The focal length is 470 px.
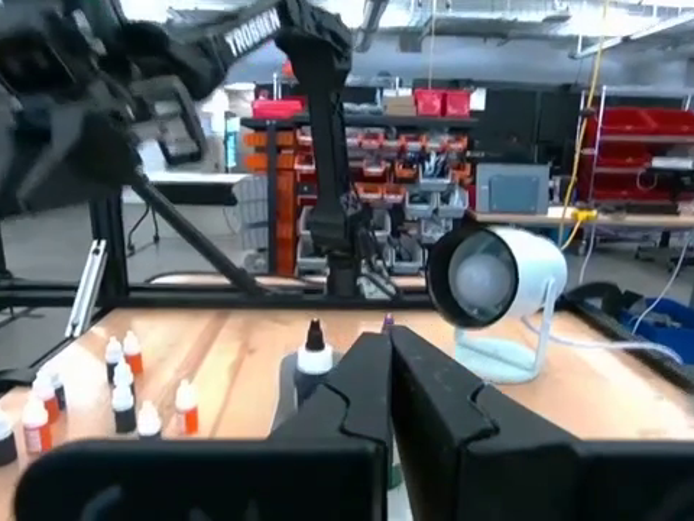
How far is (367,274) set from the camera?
75.7 cm

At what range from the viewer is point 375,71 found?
4528 mm

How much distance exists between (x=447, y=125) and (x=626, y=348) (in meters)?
1.800

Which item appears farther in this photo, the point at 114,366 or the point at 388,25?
the point at 388,25

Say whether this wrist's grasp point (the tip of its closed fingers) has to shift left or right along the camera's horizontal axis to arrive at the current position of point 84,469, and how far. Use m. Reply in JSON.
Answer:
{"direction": "left", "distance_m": 0.029}

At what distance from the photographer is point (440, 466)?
0.066 meters

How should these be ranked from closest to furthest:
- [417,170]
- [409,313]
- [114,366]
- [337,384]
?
1. [337,384]
2. [114,366]
3. [409,313]
4. [417,170]

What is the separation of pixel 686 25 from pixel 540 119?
1583 mm

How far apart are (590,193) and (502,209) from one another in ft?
5.826

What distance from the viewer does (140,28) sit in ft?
1.229

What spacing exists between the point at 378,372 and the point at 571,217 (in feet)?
7.935

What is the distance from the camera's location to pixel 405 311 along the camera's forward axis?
73.5cm

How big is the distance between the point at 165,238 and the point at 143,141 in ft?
14.968

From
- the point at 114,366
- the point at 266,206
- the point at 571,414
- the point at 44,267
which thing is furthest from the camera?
the point at 44,267

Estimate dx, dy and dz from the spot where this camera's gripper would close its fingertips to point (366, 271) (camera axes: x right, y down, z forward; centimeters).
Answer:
(2.2, -0.1, 65.2)

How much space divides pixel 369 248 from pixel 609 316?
1.301 ft

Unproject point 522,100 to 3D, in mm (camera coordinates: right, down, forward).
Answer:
(1619, -1470, 4329)

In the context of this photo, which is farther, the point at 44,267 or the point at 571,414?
the point at 44,267

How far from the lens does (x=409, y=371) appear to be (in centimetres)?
8.1

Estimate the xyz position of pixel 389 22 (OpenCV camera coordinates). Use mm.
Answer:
(403, -2241, 4421)

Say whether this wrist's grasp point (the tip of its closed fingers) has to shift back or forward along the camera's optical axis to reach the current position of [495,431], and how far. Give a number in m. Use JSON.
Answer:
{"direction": "back", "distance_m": 0.050}

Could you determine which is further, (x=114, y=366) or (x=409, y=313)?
(x=409, y=313)

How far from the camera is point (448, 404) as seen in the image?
0.067 m

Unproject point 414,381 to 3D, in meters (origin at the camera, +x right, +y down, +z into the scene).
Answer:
(0.011, 0.020, 0.077)

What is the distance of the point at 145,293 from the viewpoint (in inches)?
29.33

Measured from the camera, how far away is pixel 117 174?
309 mm

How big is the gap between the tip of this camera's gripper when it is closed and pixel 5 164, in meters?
0.293
